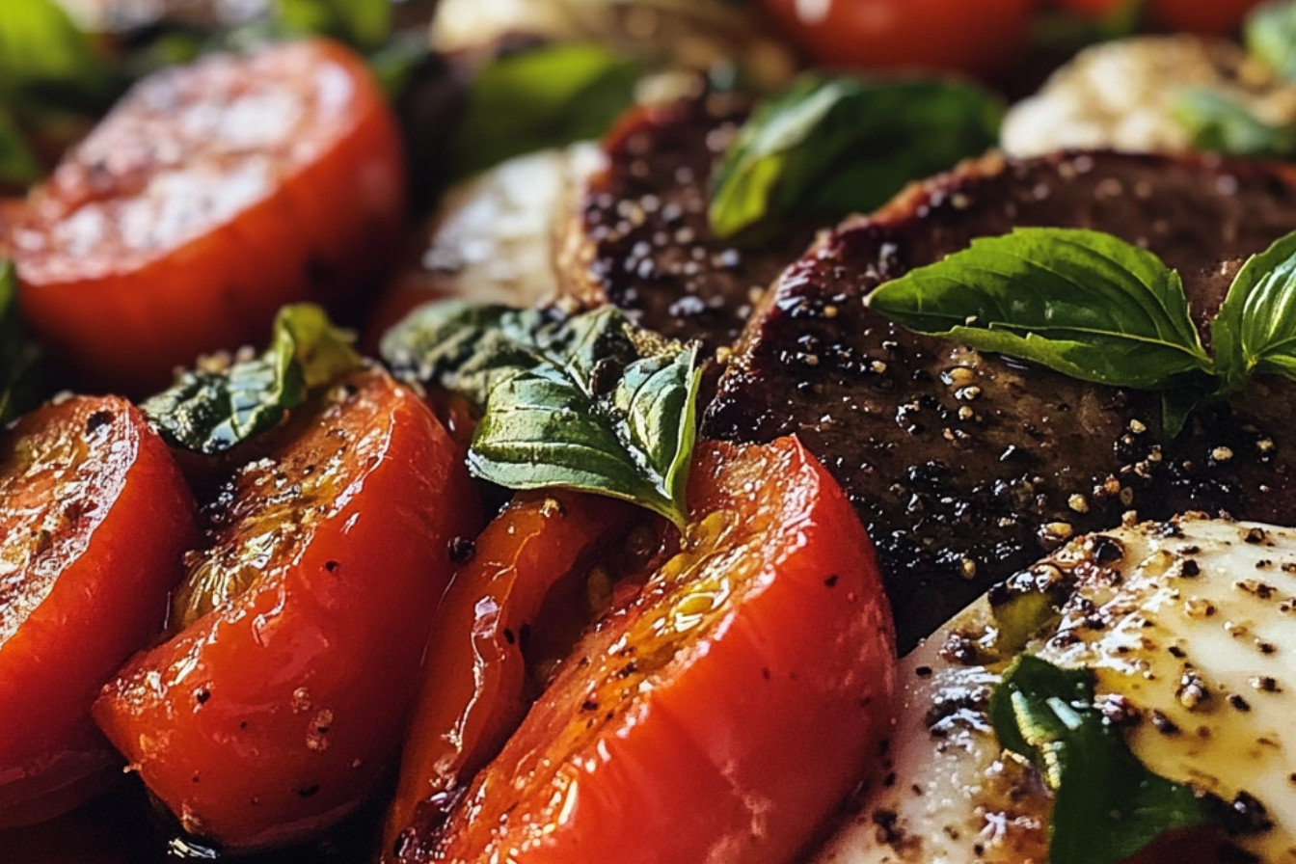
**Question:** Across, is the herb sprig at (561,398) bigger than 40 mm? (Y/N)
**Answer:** N.

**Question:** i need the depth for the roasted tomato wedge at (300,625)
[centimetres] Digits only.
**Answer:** 20.9

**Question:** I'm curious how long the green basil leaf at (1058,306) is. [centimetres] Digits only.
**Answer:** 3.6

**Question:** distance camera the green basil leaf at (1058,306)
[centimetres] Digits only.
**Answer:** 22.6

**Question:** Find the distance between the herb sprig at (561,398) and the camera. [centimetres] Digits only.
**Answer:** 22.7

